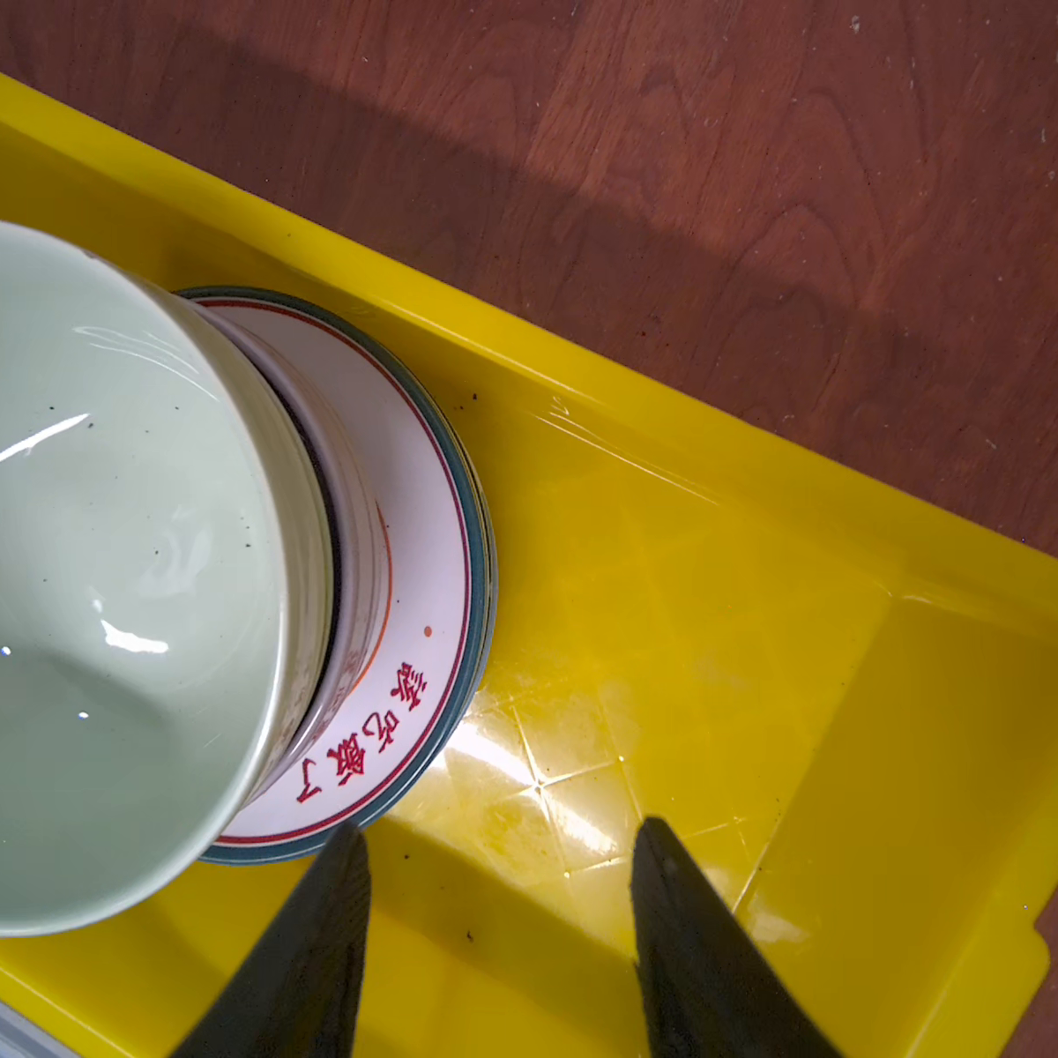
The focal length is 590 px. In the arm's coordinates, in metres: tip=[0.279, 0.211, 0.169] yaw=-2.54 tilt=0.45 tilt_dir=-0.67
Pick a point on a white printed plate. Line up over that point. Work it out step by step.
White printed plate: at (412, 596)
Where the gripper would land: (545, 628)
Gap right in the image ~ -0.049 m
Gap up in the image ~ 0.018 m
Image right, in the arm's axes = (cos(yaw), sin(yaw)) = (cos(-2.54), sin(-2.54)) = (-0.824, -0.566)
Image up, in the arm's axes = (-sin(yaw), cos(yaw)) = (0.566, -0.824)
Move = gap right * image right + gap up * image up = -0.049 * (-0.824, -0.566) + 0.018 * (0.566, -0.824) = (0.051, 0.013) m
Target = tip + move = (0.279, 0.211) + (0.051, 0.013) = (0.330, 0.224) m
Length of the move = sqrt(0.051**2 + 0.013**2) = 0.053 m
Lined up before moving (within 0.02 m)? 0.053 >= 0.02, so no
